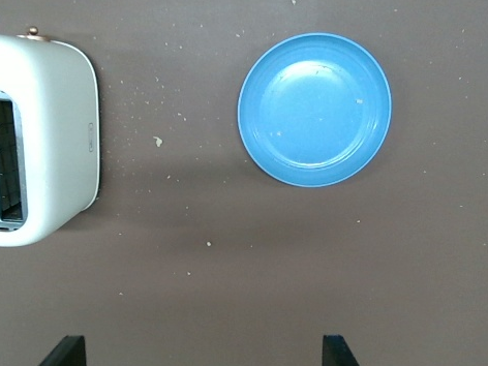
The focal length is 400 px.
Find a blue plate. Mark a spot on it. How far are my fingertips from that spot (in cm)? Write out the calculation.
Where the fingertips would meet: at (205, 344), depth ≈ 16.4 cm
Blue plate: at (313, 113), depth ≈ 53.6 cm
Forward = object depth − fingertip depth = 53.6 − 16.4 = 37.2 cm
Right of the fingertips ≈ 12.1 cm
Down from the fingertips ≈ -16.8 cm
Total distance = √(forward² + right² + down²) = √(37.2² + 12.1² + (-16.8)²) = 42.6 cm
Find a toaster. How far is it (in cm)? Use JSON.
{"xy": [28, 90], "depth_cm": 39.0}
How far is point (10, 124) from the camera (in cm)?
42.9
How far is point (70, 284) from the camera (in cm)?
62.7
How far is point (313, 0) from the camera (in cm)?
50.5
